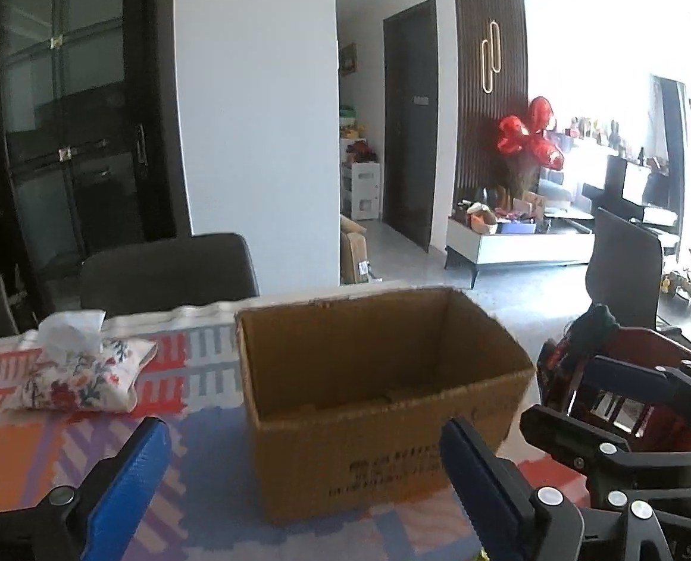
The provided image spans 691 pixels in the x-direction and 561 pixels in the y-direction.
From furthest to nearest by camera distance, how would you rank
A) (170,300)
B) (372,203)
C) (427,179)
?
(372,203) → (427,179) → (170,300)

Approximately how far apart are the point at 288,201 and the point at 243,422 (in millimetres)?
1111

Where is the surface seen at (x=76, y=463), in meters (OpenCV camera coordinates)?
(-0.307, 0.204, 0.296)

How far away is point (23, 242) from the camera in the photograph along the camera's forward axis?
111.5 cm

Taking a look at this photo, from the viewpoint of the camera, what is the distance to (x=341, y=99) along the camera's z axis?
4.13 metres

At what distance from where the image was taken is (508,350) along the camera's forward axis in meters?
0.30

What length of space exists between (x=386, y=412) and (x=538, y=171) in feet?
9.04

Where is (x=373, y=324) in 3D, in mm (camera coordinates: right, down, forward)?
(29, 45, 373)

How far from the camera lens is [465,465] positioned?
8.9 cm

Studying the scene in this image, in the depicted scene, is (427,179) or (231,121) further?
(427,179)

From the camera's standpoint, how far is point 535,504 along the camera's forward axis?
6.5 centimetres

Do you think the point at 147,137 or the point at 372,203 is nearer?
the point at 147,137

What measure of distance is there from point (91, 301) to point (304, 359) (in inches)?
20.29

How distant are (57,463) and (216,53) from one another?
1.29 m

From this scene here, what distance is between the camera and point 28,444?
0.30 m

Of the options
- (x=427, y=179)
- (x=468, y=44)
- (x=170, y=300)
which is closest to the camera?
(x=170, y=300)

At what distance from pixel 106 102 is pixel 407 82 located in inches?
99.56

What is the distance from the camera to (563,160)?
85.15 inches

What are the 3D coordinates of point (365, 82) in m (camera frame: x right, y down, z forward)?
(0.259, -2.135, 3.528)

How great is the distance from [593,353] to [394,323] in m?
0.41

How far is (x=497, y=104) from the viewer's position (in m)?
2.24

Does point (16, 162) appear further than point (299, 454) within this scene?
Yes

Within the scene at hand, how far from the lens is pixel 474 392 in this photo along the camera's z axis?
0.25m
